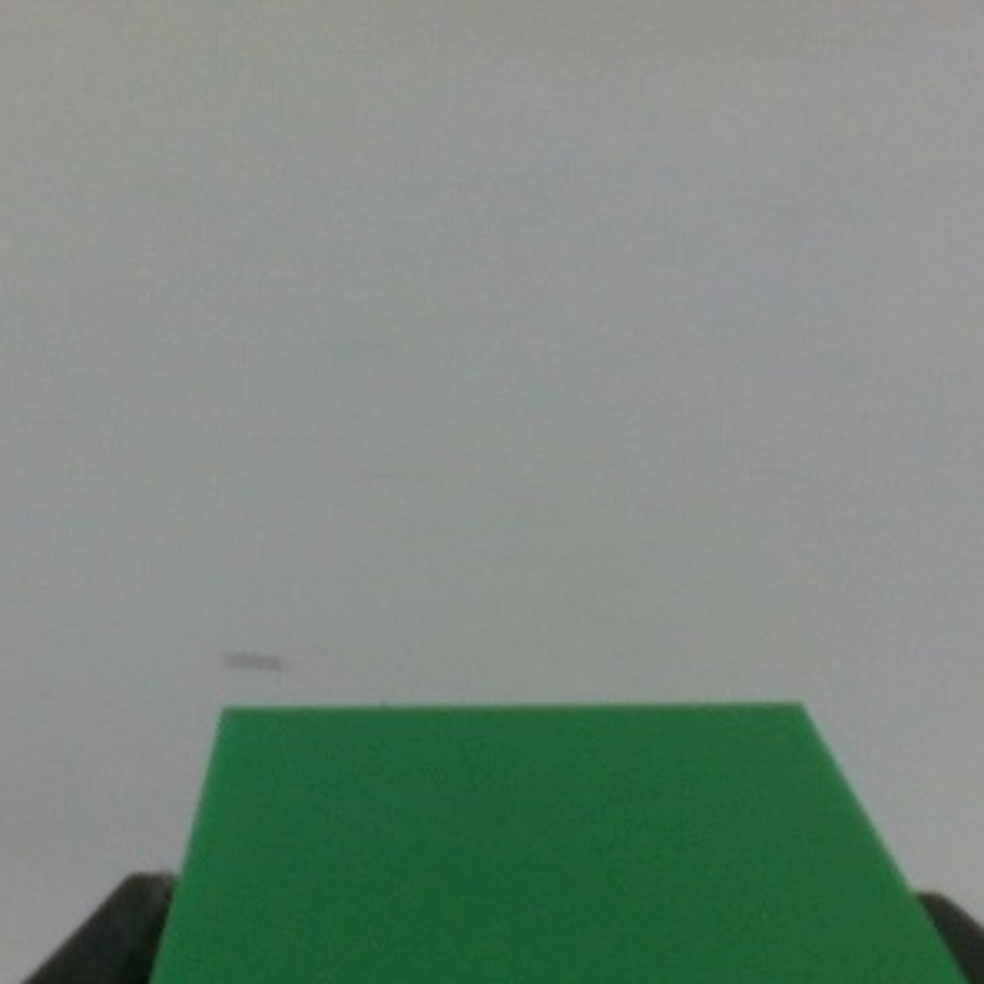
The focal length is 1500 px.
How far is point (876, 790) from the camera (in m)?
0.270
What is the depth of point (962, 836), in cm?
27.0
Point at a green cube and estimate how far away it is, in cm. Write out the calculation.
Position in the image: (554, 965)
Edges: (164, 949), (942, 949)
Span in pixels = 942 - 164 = 778 px
True span ≈ 5.3 cm
Distance from the camera = focal length × true span / span in pixels = 1500 × 5.3 / 778 = 10.2 cm
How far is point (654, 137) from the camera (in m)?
0.258
